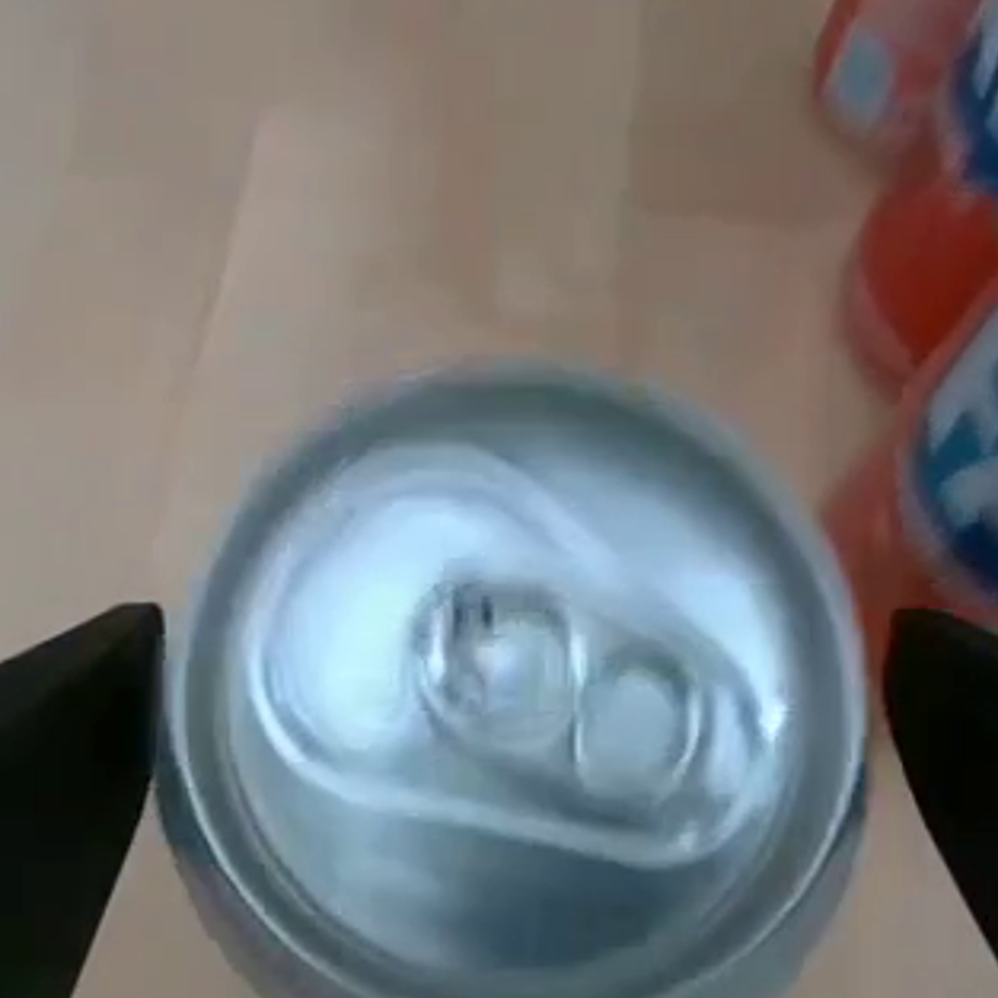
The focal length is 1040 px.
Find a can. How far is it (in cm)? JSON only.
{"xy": [514, 728], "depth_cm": 9.4}
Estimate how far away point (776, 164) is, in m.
0.250
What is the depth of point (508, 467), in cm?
10.1
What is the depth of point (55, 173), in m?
0.261
